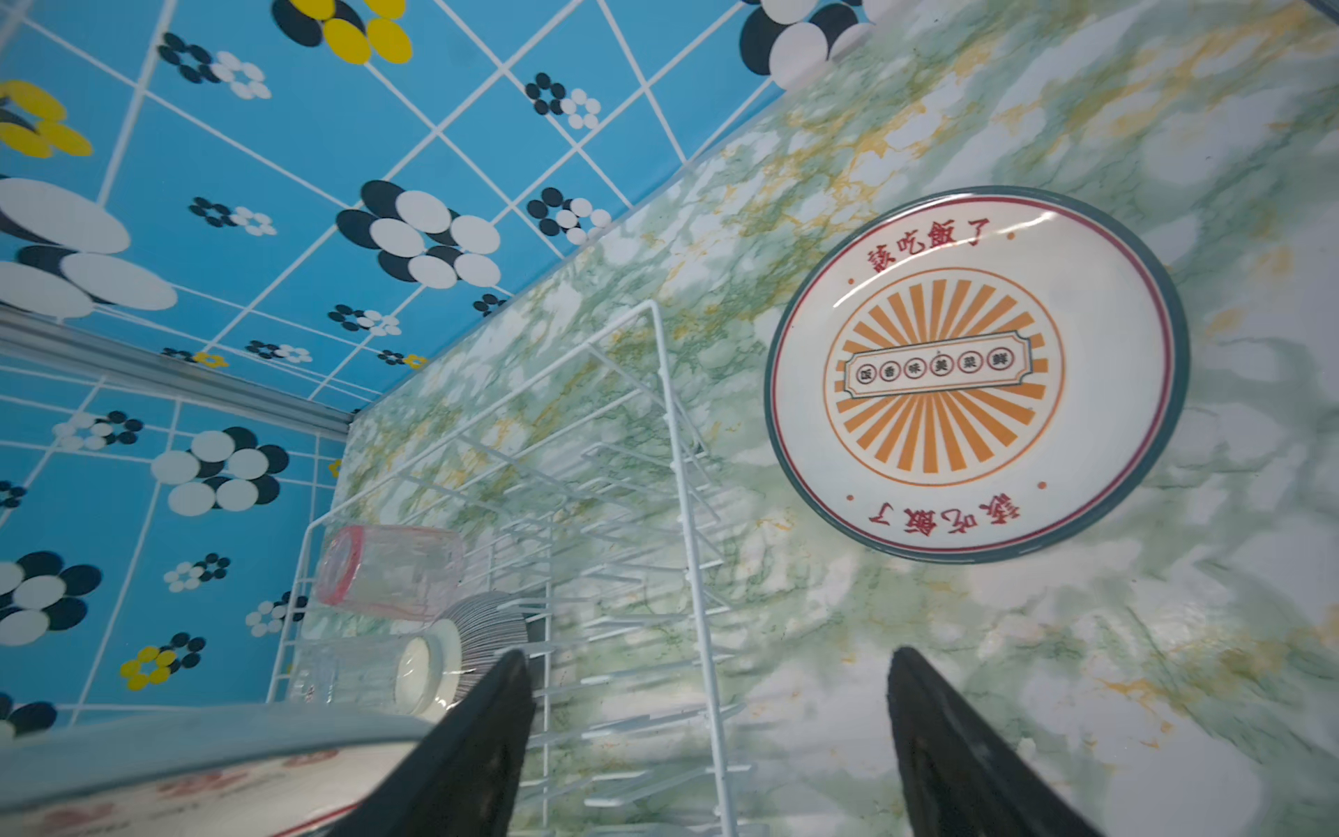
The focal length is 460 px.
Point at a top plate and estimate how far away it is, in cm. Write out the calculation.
Location: (978, 364)
Edges: (908, 204), (1045, 545)
Size in pixels = sqrt((1045 - 908)^2 + (545 - 204)^2) = 367 px
Real size: about 19.4 cm
Distance from the camera = focal length * real size / size in pixels = 460 * 19.4 / 367 = 24.3 cm
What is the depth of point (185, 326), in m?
0.643
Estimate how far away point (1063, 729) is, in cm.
20.6
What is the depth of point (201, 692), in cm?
62.8
